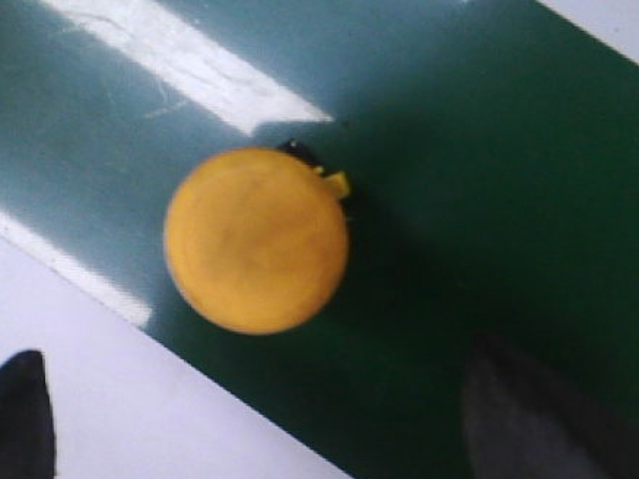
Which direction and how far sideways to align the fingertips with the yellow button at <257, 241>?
0.2cm left
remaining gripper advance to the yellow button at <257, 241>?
approx. 3.7cm
